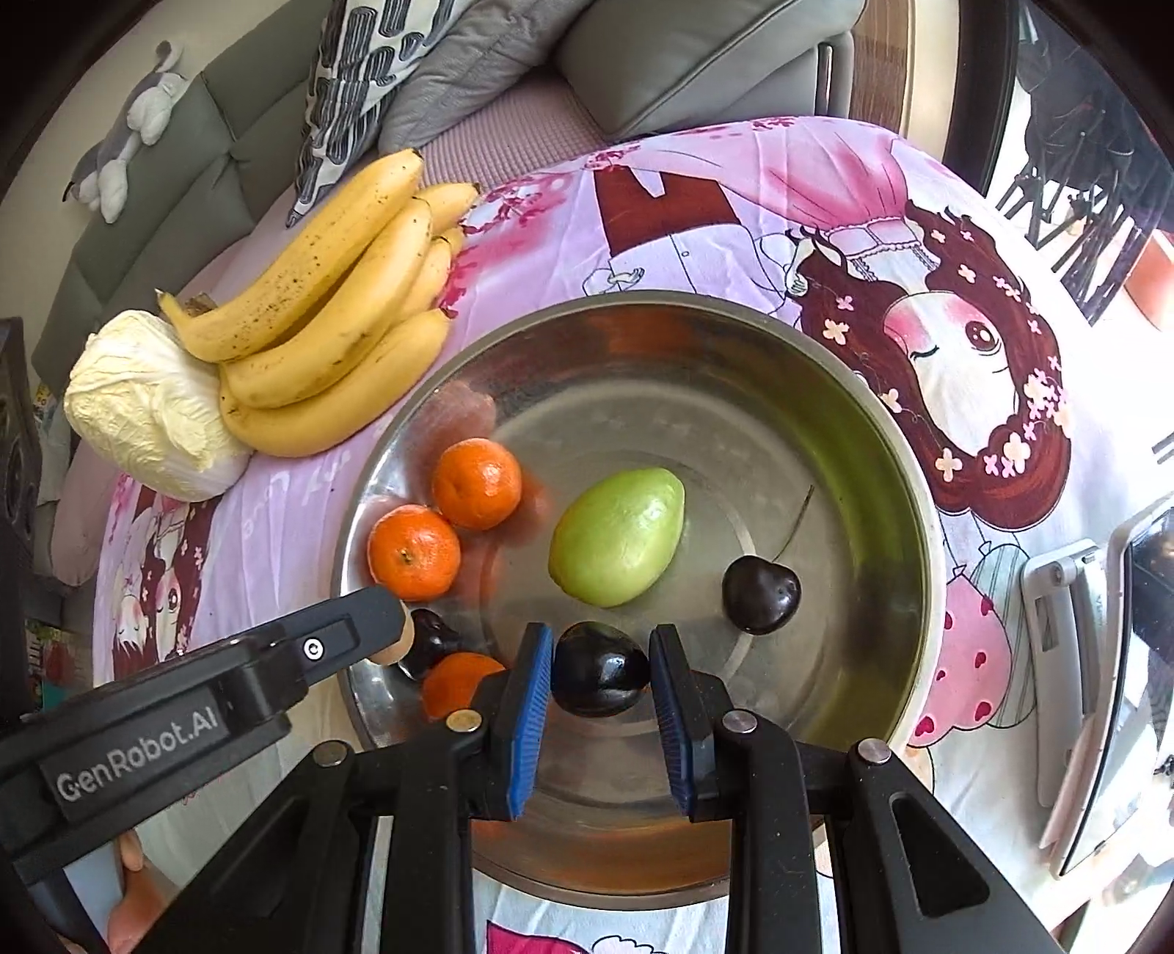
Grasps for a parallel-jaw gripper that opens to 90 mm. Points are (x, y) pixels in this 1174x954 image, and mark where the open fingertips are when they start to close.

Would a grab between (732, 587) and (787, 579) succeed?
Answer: No

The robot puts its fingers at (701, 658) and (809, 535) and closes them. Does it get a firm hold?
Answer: Yes

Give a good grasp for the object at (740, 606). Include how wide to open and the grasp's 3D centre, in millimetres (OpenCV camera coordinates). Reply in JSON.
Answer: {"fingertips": [[700, 585], [820, 606]], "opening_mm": 44, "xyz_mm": [57, 27, 148]}

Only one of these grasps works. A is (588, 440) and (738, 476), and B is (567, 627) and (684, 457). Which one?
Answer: B

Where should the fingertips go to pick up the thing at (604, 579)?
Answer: [[555, 517], [707, 569]]

